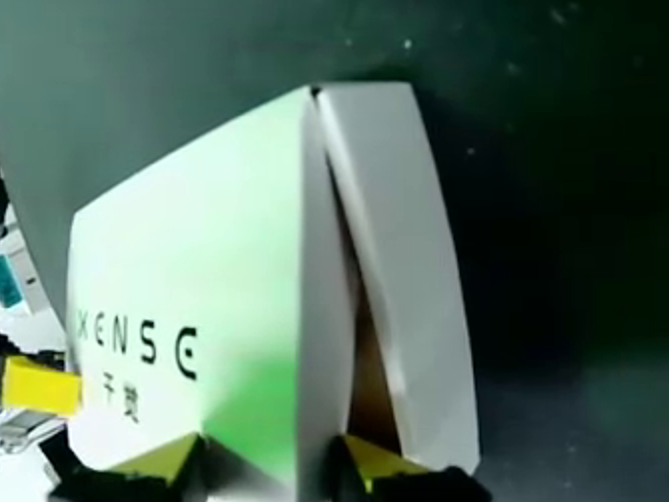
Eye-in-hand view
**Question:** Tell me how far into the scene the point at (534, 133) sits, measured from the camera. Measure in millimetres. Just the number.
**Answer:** 97

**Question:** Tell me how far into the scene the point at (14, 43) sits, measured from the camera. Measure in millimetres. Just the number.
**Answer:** 311

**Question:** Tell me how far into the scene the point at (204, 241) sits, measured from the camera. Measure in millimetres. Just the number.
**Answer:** 115

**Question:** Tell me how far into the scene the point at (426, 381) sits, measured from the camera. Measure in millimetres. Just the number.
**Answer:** 111

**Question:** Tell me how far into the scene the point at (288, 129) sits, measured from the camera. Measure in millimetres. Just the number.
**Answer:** 97

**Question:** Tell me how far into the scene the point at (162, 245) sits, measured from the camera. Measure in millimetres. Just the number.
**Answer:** 130

